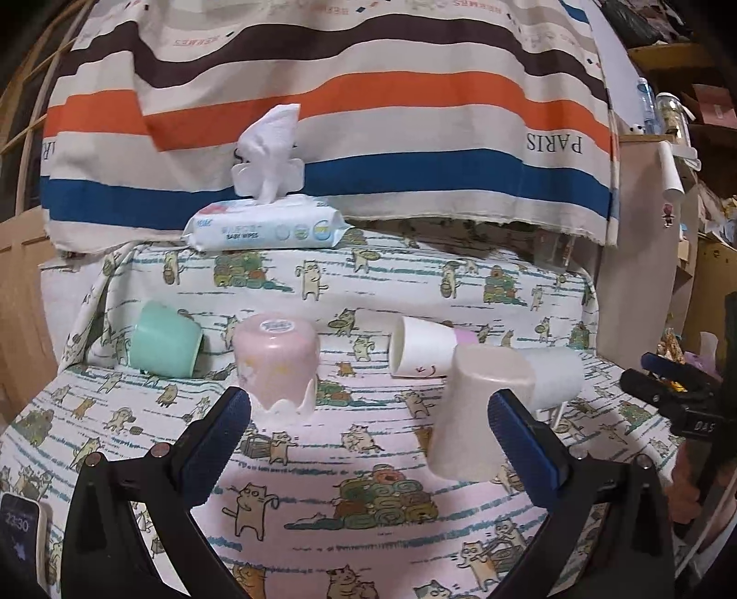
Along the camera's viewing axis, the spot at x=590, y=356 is 46.2 centimeters out.
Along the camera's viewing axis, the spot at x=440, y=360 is 33.4 centimeters out.
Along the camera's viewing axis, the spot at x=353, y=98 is 33.8 centimeters out.
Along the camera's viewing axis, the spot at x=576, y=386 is 26.1 centimeters out.
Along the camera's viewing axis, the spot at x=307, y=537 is 13.9 centimeters out.
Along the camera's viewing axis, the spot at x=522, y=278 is 43.3 centimeters out.
